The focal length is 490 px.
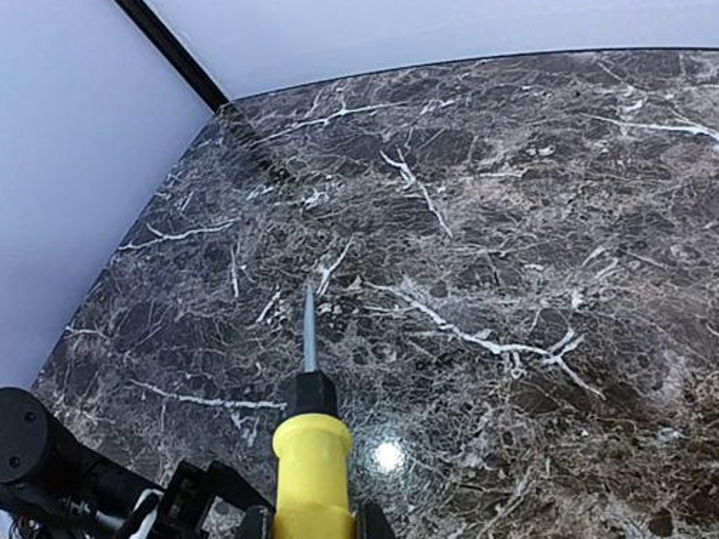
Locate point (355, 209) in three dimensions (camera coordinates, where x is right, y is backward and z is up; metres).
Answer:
(-0.004, -0.514, 0.063)

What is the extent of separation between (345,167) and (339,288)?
0.572 ft

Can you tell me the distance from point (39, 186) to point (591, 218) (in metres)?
0.78

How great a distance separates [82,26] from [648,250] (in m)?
0.89

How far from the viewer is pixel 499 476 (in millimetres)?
292

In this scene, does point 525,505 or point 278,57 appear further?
point 278,57

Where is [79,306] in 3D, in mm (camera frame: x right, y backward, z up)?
(-456, -708, -60)

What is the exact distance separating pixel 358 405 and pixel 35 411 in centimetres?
23.7

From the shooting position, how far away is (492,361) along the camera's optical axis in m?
0.34

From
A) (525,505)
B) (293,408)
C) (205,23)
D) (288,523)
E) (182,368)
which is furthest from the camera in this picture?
(205,23)

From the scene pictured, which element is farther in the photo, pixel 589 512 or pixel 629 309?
pixel 629 309

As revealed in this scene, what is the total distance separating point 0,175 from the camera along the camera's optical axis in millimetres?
621

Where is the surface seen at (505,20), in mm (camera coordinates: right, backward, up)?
(185, -537, 305)

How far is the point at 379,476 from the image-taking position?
330 mm

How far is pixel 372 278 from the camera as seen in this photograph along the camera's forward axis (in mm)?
447

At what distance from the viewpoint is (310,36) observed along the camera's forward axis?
2.288 feet

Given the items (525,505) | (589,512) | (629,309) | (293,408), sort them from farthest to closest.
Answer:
1. (629,309)
2. (525,505)
3. (589,512)
4. (293,408)

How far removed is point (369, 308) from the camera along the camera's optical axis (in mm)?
428

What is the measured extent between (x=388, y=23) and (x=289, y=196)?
0.28 meters

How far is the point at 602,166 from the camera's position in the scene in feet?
1.29

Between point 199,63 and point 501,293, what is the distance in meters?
0.77

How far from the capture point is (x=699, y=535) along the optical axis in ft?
0.68

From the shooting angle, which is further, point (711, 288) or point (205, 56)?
point (205, 56)
